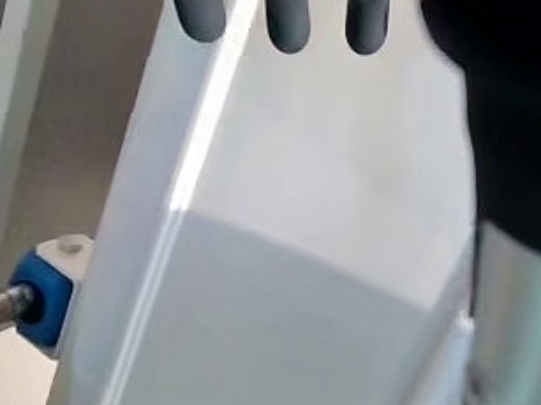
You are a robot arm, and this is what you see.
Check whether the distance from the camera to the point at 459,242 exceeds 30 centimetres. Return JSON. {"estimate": false}
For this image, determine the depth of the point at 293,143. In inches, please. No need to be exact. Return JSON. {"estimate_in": 8}
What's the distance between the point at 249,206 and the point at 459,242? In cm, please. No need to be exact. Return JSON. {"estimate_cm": 8}
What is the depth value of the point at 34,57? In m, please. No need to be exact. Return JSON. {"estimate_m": 0.49}
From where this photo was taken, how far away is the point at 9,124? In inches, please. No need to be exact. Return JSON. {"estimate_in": 20}
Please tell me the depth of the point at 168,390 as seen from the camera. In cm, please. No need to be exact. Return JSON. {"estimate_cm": 24}
